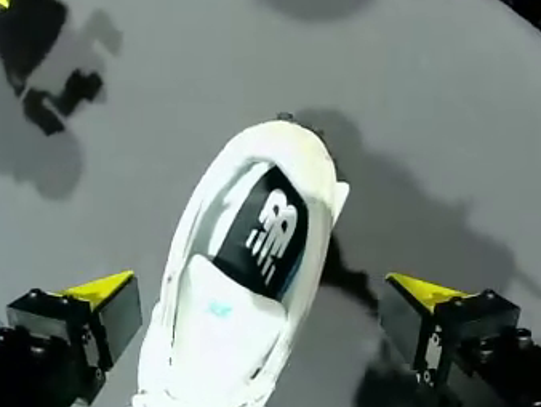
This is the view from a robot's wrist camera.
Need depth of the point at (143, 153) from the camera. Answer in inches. 10.8
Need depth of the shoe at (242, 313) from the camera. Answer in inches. 6.8
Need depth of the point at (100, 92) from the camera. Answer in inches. 11.0
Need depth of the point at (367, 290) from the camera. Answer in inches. 10.2
